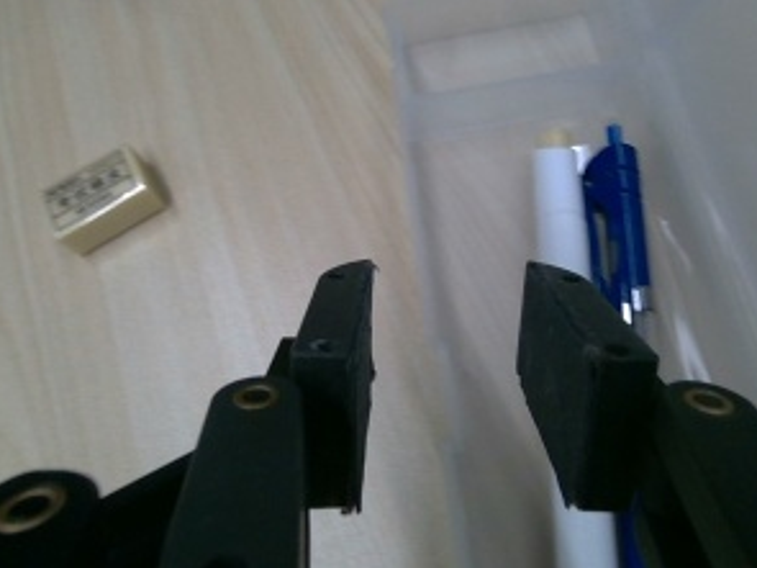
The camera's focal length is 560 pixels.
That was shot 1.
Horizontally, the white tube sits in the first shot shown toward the right.
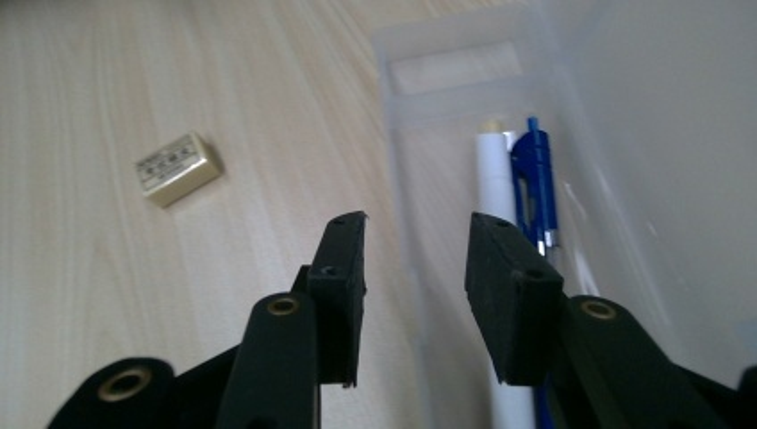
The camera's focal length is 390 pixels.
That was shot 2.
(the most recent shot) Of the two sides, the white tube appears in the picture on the right.
